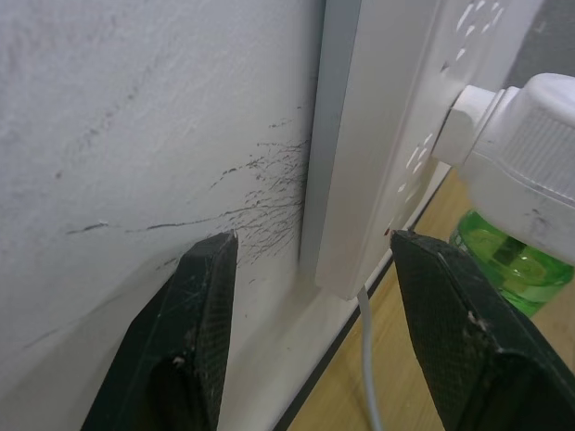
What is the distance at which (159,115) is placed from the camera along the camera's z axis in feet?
0.225

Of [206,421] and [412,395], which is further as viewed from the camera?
[412,395]

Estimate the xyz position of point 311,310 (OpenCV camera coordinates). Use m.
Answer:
(0.012, 0.049, 0.191)

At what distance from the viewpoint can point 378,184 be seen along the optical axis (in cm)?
10.6

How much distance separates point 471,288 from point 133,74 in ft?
0.232

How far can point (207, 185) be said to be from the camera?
88mm

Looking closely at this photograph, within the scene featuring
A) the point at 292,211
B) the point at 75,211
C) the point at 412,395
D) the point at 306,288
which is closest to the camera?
the point at 75,211

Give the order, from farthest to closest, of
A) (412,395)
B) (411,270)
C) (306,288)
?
(412,395) > (306,288) > (411,270)

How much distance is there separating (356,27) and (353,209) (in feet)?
0.174

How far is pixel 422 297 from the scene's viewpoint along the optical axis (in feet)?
0.264

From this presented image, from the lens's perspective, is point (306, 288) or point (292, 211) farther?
point (306, 288)

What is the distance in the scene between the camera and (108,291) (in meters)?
0.073

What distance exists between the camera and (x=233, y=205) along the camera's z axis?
0.099 metres

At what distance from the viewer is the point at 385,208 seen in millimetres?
119

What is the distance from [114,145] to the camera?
0.064 m

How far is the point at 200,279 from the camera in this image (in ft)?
0.232

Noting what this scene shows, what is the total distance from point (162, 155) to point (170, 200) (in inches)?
0.46

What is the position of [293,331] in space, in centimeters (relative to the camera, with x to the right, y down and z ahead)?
(0.3, 5.6, 17.9)

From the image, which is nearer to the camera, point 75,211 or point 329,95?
point 75,211

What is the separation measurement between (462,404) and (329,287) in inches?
3.36

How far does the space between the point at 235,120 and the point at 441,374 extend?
69 mm

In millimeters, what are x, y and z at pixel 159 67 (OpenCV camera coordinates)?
(-23, -26, 64)

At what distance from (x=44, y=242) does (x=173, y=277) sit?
0.023 m
